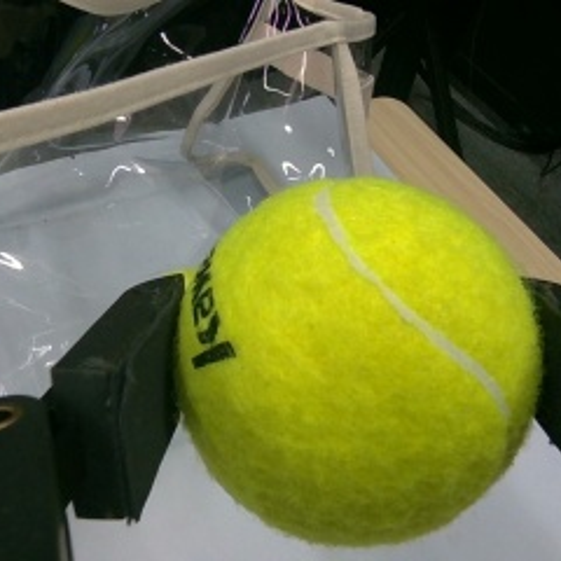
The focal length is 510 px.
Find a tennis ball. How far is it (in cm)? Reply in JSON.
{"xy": [358, 335], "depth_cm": 7.1}
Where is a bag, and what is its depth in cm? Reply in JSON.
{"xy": [1, 216], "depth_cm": 36.9}
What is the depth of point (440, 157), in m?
0.51
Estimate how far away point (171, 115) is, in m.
0.41
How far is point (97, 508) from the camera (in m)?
0.07
